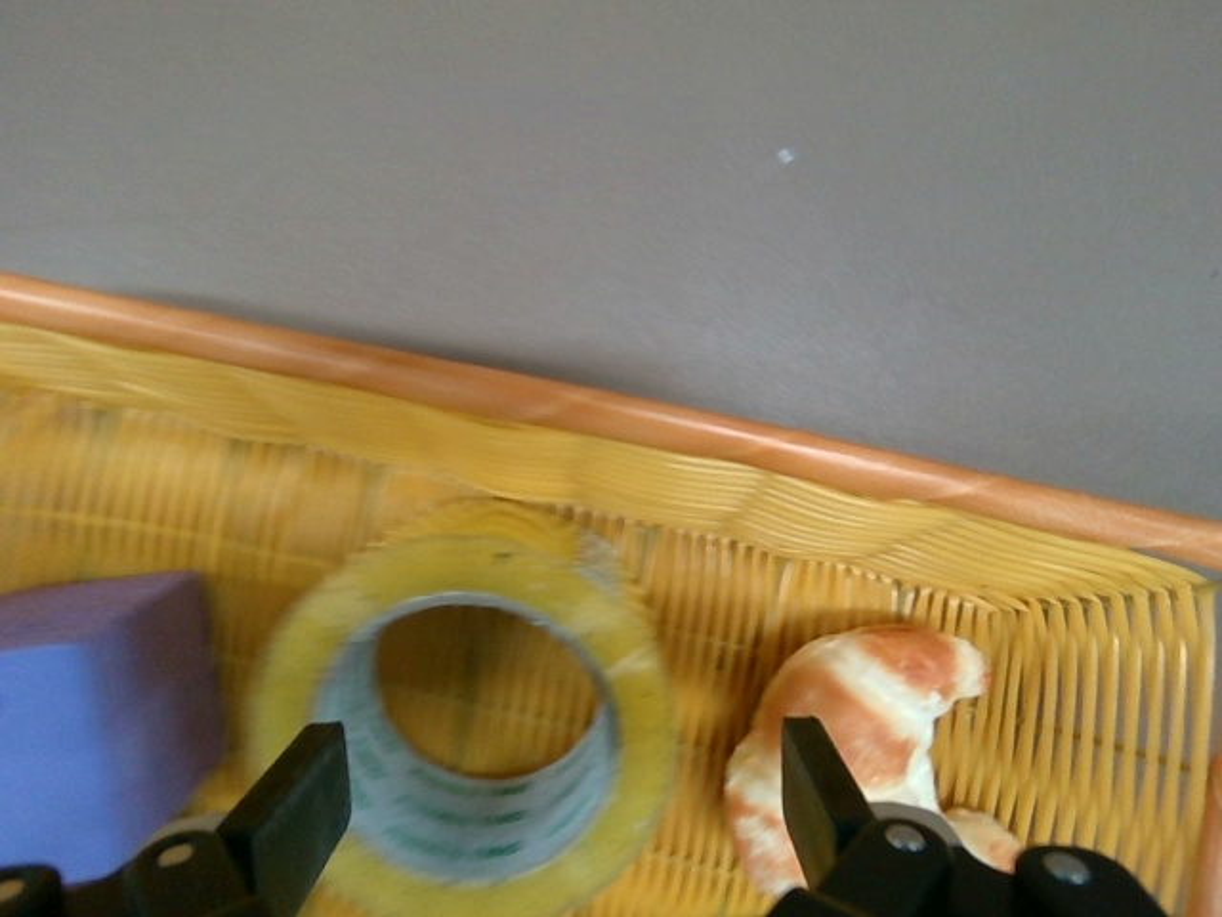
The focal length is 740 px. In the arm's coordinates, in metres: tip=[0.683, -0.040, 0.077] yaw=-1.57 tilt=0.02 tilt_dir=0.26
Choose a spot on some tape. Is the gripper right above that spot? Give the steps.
Tape: at (440, 841)
Spot straight below the gripper: (580, 622)
Gap right in the image ≈ -0.040 m
Gap up in the image ≈ -0.054 m
Image right, in the arm's axes = (cos(yaw), sin(yaw)) = (cos(-1.57), sin(-1.57)) = (0.001, -1.000)
Image up, in the arm's axes = (-sin(yaw), cos(yaw)) = (1.000, 0.001)
Move = gap right × image right + gap up × image up = -0.040 × (0.001, -1.000) + (-0.054) × (1.000, 0.001) = (-0.054, 0.040) m
Target = tip + move = (0.683, -0.040) + (-0.054, 0.040) = (0.629, 0.000) m
Distance to move = √((-0.054)² + 0.040²) = 0.067 m
Lined up (within 0.02 m)? 0.067 ≥ 0.02, so no
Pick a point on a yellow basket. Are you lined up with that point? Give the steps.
Yellow basket: at (243, 453)
Spot straight below the gripper: (580, 622)
Gap right in the image ≈ -0.102 m
Gap up in the image ≈ 0.057 m
Image right, in the arm's axes = (cos(yaw), sin(yaw)) = (cos(-1.57), sin(-1.57)) = (0.001, -1.000)
Image up, in the arm's axes = (-sin(yaw), cos(yaw)) = (1.000, 0.001)
Move = gap right × image right + gap up × image up = -0.102 × (0.001, -1.000) + 0.057 × (1.000, 0.001) = (0.057, 0.102) m
Target = tip + move = (0.683, -0.040) + (0.057, 0.102) = (0.740, 0.062) m
Distance to move = √(0.057² + 0.102²) = 0.117 m
Lined up (within 0.02 m)? 0.117 ≥ 0.02, so no
